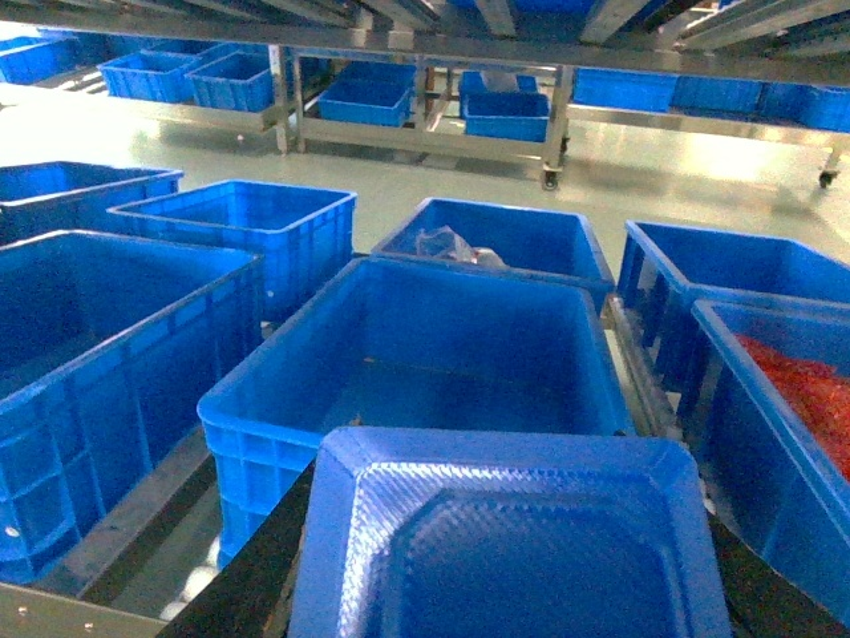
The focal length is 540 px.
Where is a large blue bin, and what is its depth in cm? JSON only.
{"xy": [470, 534], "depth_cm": 6.1}
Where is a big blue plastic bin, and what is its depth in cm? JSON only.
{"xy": [559, 235], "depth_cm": 115.4}
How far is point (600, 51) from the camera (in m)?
0.916
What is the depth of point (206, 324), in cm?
61.7
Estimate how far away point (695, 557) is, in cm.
6.0
